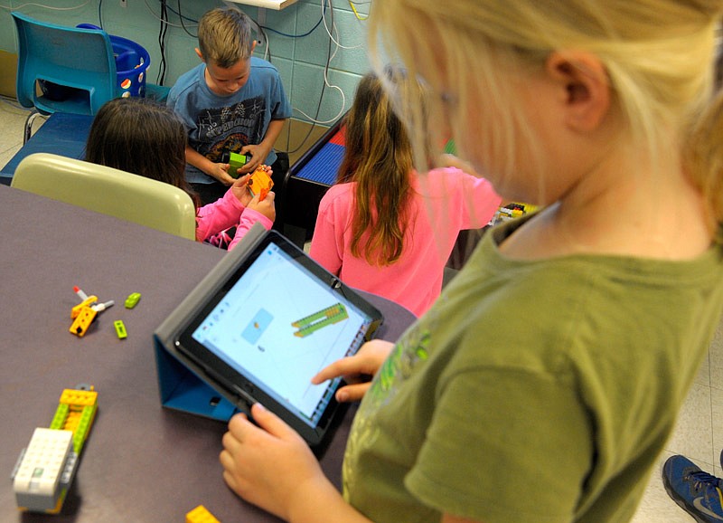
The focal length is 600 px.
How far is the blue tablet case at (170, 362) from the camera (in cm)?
66.4
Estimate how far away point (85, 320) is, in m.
0.75
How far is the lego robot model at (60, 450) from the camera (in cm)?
56.0
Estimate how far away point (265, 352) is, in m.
0.69
